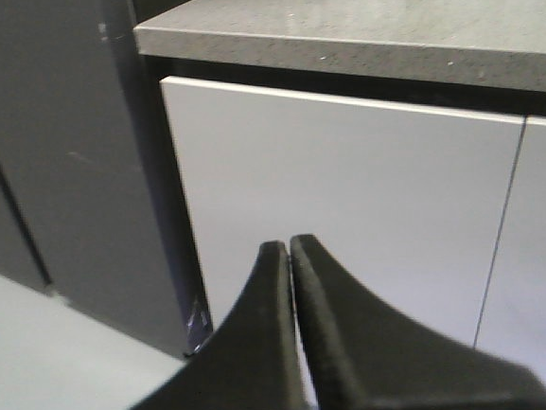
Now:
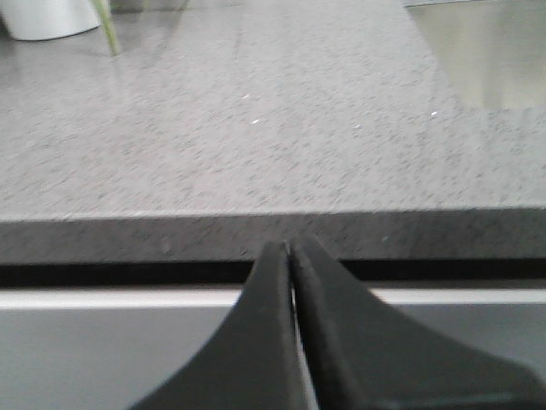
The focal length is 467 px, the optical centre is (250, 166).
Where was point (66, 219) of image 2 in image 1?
[425, 46]
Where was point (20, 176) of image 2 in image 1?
[384, 27]
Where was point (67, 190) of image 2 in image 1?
[419, 35]
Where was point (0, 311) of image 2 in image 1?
[355, 106]
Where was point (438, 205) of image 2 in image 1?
out of view
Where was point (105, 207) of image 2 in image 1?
[449, 43]
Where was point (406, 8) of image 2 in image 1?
out of view
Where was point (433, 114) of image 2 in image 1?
out of view
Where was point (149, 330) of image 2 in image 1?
[448, 133]
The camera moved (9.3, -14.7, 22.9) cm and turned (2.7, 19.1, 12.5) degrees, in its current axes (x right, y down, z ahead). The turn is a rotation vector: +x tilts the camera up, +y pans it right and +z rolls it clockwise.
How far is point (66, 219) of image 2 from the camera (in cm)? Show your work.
In image 1: (425, 46)
Lens distortion: small
Corrected for the turn = (425, 46) rotated by (-2.7, -19.1, -12.5) degrees = (237, 59)
Shift in x = 237 - 66 = 171 px
Pixels from centre = 237 - 250 = -13 px
Depth = (focal length · move right - pixels from centre · move ahead) / shift = (467 · 9.3 - (-13) · 22.9) / 171 = (4343.1 - (-297.7)) / 171 = 4640.8 / 171 = 27.1 cm
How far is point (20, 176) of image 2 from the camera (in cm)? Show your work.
In image 1: (384, 27)
Lens distortion: small
Corrected for the turn = (384, 27) rotated by (-2.7, -19.1, -12.5) degrees = (196, 46)
Shift in x = 196 - 20 = 176 px
Pixels from centre = 196 - 250 = -54 px
Depth = (focal length · move right - pixels from centre · move ahead) / shift = (467 · 9.3 - (-54) · 22.9) / 176 = (4343.1 - (-1236.6)) / 176 = 5579.7 / 176 = 31.7 cm
